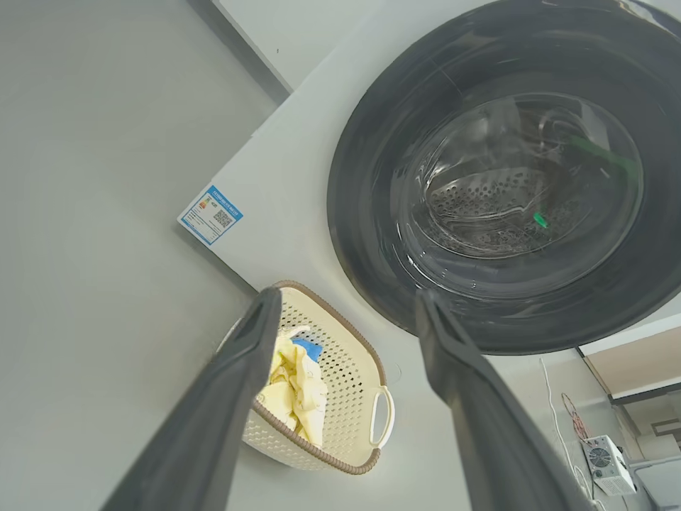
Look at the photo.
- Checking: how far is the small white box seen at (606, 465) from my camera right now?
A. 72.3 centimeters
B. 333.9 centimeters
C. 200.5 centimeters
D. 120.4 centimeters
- C.
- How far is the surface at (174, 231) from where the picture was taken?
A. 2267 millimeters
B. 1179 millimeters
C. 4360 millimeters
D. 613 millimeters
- D.
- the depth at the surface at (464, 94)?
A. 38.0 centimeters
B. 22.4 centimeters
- A.
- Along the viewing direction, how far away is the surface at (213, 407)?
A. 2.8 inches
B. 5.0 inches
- A.
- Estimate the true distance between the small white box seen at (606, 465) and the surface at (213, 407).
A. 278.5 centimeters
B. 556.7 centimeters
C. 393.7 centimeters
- A.
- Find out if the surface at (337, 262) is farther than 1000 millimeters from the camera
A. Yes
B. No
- B.
